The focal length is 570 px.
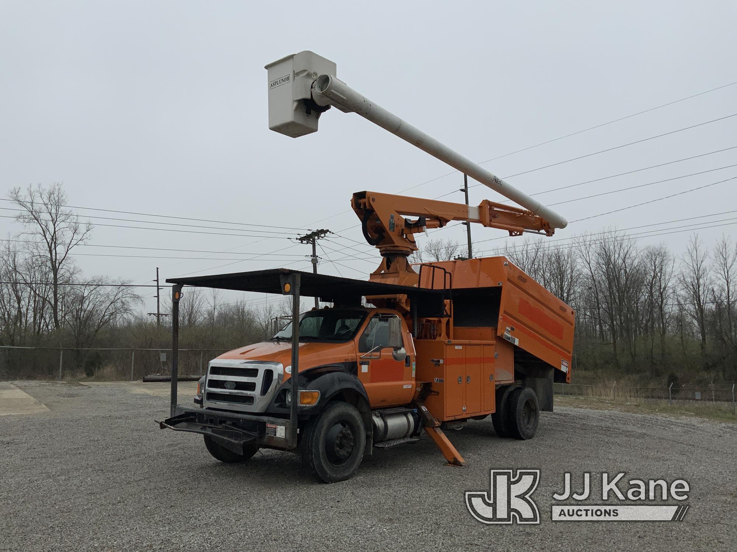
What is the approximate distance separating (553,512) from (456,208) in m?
6.49

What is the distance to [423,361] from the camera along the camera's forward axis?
8.94 meters

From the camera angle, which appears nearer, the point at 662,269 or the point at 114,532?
the point at 114,532

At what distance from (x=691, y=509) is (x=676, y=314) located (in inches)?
1701

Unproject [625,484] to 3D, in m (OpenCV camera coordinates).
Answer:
(3.17, 2.57, 7.02)

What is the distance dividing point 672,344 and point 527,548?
42.9 metres

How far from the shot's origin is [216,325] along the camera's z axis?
36156 millimetres

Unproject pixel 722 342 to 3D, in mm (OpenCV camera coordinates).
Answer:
(24483, 4631, 39469)

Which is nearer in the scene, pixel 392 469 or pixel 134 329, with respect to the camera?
pixel 392 469

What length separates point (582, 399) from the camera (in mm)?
18719

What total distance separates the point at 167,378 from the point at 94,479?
56.0 ft

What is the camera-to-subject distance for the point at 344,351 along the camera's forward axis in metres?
7.62

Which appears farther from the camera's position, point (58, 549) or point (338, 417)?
point (338, 417)

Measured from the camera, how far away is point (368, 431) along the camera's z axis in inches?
294

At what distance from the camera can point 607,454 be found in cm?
896

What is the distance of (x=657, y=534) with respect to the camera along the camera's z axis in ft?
17.0

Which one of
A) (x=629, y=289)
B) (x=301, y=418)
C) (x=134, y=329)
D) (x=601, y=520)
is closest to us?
(x=601, y=520)

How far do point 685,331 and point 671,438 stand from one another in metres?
36.9

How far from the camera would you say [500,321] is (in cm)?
1010

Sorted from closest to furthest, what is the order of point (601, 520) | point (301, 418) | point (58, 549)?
point (58, 549) → point (601, 520) → point (301, 418)

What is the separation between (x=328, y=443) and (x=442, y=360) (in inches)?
101

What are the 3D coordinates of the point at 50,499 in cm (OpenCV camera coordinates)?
(-341, 240, 612)

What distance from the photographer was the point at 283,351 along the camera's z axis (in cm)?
741
